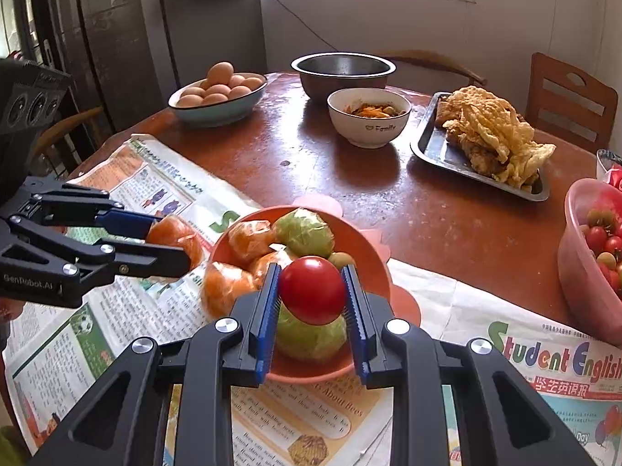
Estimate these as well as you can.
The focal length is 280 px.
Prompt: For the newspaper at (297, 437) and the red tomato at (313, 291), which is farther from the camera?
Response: Comparing the red tomato at (313, 291) and the newspaper at (297, 437), the more distant object is the newspaper.

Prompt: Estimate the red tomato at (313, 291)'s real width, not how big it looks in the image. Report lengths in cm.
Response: The true width of the red tomato at (313, 291) is 2.9 cm.

